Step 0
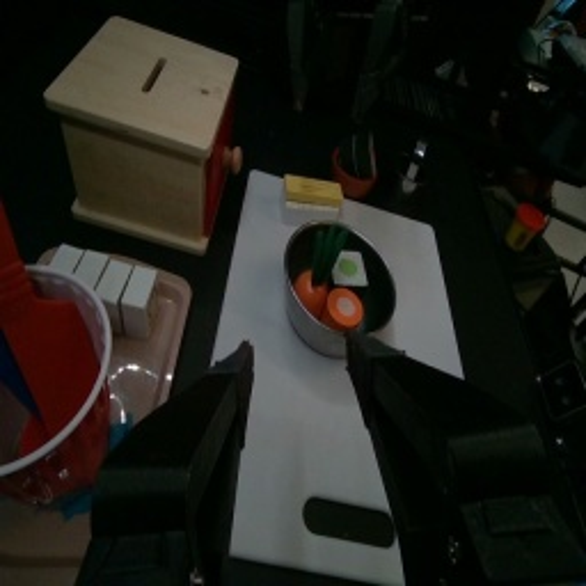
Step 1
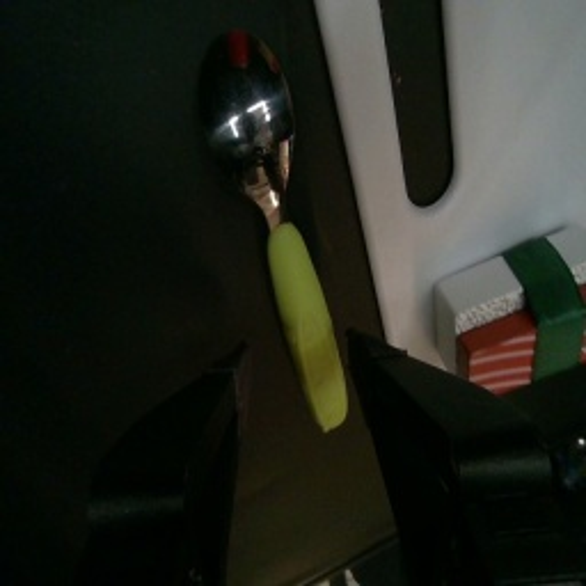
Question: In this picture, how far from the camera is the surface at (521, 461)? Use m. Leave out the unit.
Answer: 0.072

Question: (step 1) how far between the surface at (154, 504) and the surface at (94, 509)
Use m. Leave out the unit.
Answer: 0.011

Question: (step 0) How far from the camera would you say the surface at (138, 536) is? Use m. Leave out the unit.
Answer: 0.069

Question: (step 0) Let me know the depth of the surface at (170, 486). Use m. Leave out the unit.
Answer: 0.069

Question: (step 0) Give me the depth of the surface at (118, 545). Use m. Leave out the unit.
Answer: 0.068

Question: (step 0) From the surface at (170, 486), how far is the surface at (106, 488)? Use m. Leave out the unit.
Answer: 0.012

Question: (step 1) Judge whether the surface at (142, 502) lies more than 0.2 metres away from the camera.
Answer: no

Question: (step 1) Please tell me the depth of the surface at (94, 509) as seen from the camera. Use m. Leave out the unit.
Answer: 0.068

